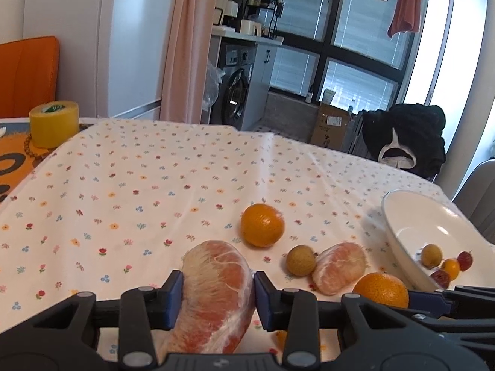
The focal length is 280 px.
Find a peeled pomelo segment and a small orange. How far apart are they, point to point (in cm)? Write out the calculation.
Peeled pomelo segment: pixel (340, 264), depth ≈ 21.7 cm
Small orange: pixel (263, 225), depth ≈ 23.2 cm
Gap across the image ≈ 7.3 cm
Depth gap = 23.2 - 21.7 = 1.5 cm
Straight-line distance = sqrt(gap across the image^2 + depth gap^2) = sqrt(7.3^2 + 1.5^2) = 7.5 cm
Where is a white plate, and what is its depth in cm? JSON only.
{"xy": [418, 220], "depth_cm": 30.3}
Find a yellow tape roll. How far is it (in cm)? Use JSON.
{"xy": [54, 122], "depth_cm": 32.9}
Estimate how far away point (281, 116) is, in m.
2.648
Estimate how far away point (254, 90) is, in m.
2.142
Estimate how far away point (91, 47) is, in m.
0.706
